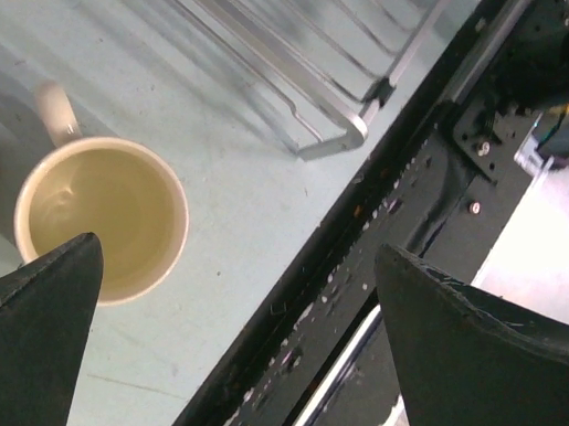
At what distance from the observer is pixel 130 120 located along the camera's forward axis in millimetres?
328

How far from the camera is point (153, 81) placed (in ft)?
1.095

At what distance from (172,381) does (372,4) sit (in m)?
0.345

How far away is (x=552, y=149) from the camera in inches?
19.30

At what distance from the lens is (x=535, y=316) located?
94 mm

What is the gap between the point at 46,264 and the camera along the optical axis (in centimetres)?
11.2

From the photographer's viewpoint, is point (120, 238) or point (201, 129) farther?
point (201, 129)

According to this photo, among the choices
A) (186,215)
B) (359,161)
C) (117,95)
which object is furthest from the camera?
(359,161)

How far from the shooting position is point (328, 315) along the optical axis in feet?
1.287

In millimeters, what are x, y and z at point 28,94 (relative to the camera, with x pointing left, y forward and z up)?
(172, 301, 80)

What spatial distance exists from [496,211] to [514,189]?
0.100 ft

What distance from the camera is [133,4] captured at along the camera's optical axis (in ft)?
1.073

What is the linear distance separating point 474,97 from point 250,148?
217 millimetres

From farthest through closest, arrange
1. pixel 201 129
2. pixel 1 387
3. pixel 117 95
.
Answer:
pixel 201 129
pixel 117 95
pixel 1 387

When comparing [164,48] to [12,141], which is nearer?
[12,141]

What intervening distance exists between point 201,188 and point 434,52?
0.248 metres

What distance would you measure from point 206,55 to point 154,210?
0.128m

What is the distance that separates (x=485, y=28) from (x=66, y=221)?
41.3 cm

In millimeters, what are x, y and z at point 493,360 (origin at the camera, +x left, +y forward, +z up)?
(-35, 84, -25)

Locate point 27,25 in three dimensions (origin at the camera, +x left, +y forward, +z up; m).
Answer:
(0.173, 0.299, 0.126)

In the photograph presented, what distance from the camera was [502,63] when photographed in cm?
45.0

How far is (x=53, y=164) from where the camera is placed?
24.3 centimetres

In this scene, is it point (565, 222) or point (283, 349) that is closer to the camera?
point (283, 349)
